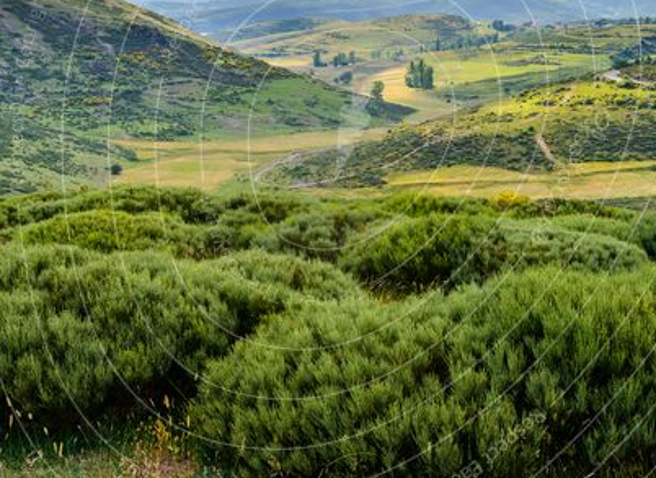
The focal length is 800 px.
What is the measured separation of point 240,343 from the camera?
916 centimetres

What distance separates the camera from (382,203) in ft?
78.5

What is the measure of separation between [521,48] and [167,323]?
108 feet

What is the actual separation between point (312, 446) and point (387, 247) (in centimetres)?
943

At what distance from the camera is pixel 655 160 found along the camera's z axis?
3632 centimetres

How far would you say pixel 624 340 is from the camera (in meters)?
7.48

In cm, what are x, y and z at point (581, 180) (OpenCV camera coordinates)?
(1197, -278, 3741)

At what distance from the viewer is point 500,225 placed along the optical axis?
1709cm

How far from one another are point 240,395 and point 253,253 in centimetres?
633

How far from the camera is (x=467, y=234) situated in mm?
16029

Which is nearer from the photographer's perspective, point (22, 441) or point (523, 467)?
point (523, 467)

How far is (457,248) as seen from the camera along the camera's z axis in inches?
617

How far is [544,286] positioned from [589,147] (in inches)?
1358

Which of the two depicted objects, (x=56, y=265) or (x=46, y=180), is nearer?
(x=56, y=265)

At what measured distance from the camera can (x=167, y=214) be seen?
74.0 feet

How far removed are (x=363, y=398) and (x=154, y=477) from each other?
1.94 meters

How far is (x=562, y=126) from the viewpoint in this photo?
39.3 metres

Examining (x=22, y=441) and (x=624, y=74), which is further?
(x=624, y=74)

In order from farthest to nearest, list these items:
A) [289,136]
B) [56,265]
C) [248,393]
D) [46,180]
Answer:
[46,180]
[289,136]
[56,265]
[248,393]

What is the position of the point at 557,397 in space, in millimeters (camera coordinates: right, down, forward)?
(1963, 1346, 6932)

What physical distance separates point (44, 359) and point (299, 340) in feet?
8.73

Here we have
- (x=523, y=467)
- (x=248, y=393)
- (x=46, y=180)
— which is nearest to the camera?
(x=523, y=467)

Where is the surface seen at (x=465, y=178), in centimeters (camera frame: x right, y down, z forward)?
(565, -249, 3263)
